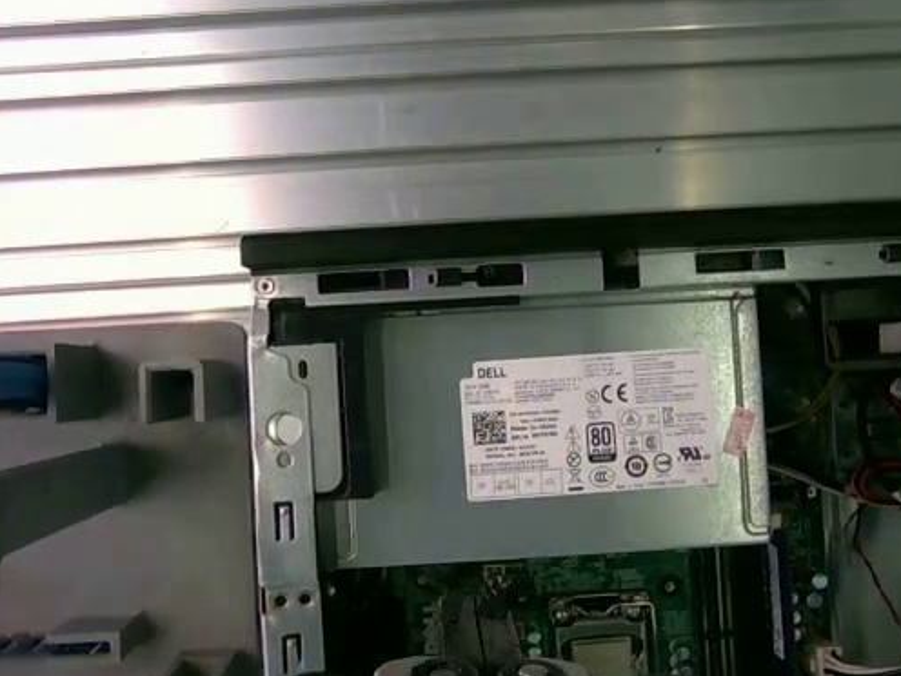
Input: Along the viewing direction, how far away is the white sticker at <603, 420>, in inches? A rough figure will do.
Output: Maybe 9 inches.
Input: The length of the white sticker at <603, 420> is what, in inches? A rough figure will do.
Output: About 3 inches, I think.
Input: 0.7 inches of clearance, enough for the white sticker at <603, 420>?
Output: No.
